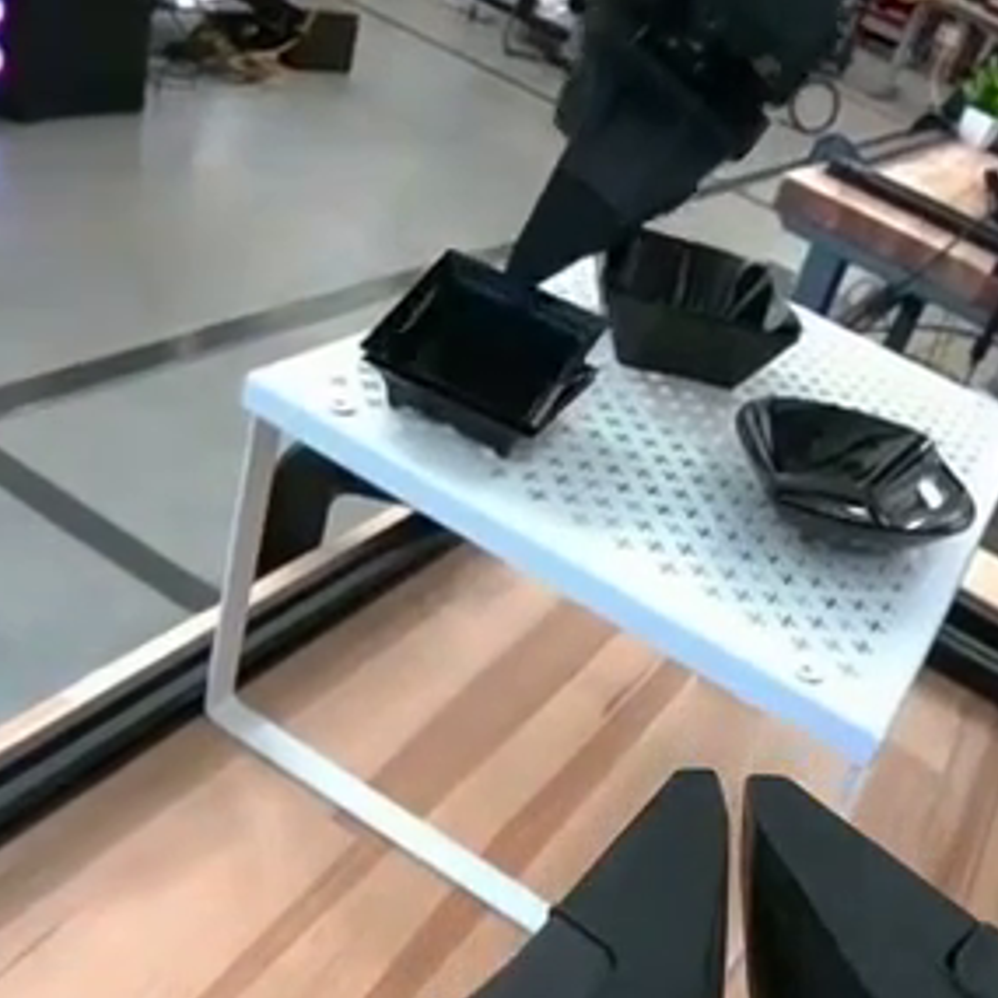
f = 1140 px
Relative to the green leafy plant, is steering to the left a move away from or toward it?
Away from.
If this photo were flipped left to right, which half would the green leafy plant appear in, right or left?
Left.
